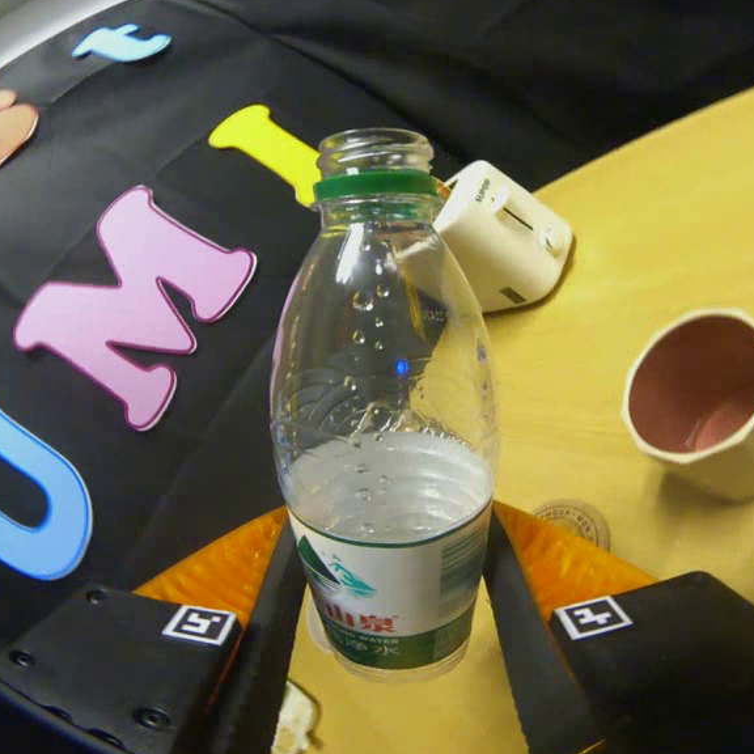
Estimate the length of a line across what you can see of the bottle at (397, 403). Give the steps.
Actual size ≈ 5.3 cm
Opposite edges: (271, 414), (493, 395)
Apparent size = √((493 - 271)² + (414 - 395)²) = 223 px
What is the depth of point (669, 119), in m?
0.693
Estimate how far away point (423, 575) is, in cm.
9.2
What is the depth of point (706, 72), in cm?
53.5
